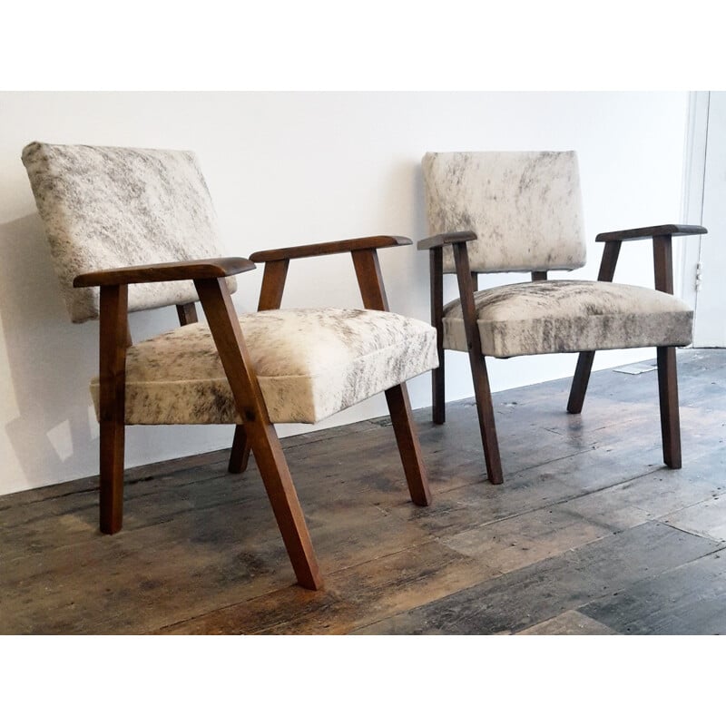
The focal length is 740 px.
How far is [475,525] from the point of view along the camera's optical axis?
66.0 inches

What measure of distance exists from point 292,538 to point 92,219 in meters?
0.85

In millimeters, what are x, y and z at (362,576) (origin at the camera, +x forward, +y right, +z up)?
(1442, -1, -418)

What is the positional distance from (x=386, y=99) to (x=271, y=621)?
77.6 inches

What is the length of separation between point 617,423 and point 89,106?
1934 millimetres

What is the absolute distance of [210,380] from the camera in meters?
1.42

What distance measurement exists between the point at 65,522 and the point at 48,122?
1084 millimetres

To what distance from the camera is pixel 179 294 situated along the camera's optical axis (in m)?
1.90

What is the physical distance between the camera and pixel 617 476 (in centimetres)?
197

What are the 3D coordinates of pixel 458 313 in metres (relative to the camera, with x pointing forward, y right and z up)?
(2.12, 0.28, 0.14)

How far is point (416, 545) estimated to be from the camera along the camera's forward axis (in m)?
1.58

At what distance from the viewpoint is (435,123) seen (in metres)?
2.78

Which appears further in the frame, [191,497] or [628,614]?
[191,497]

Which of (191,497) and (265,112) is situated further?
(265,112)

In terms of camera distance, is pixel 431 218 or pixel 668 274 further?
pixel 431 218

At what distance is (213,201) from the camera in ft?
7.67

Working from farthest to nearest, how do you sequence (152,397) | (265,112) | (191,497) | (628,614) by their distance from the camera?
(265,112), (191,497), (152,397), (628,614)

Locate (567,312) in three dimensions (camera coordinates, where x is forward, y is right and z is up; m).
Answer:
(1.86, 0.52, 0.13)

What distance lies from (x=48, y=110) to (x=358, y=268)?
99cm

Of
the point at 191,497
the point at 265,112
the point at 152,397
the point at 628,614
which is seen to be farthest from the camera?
the point at 265,112

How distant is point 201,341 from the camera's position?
1521 mm

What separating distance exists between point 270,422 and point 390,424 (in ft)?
4.24

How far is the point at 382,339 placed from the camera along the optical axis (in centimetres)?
154
